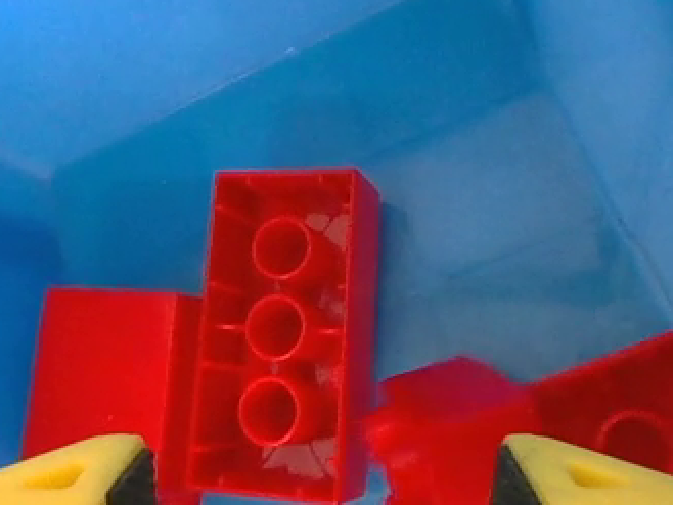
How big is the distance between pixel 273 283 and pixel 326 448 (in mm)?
34

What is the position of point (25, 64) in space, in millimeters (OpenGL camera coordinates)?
(-64, 39, -161)

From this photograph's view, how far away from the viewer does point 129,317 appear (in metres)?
0.162

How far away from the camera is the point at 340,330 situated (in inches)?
6.24

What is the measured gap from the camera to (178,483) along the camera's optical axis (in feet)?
0.516

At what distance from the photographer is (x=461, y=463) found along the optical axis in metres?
0.133

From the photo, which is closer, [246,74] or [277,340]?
[277,340]

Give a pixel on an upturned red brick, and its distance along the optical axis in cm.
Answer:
(277, 340), 16.0 cm

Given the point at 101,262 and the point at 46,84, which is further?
the point at 101,262

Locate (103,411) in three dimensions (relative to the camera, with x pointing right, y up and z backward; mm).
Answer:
(-46, -31, -159)

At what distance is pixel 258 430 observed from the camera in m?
0.157

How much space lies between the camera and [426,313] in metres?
0.174

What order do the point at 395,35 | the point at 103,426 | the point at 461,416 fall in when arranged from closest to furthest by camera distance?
the point at 461,416 → the point at 103,426 → the point at 395,35

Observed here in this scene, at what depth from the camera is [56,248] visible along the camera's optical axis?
0.652 feet

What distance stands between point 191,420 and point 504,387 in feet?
0.198

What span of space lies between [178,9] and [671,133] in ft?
0.340

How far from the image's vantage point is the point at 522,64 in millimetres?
176

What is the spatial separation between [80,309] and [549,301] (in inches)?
3.78
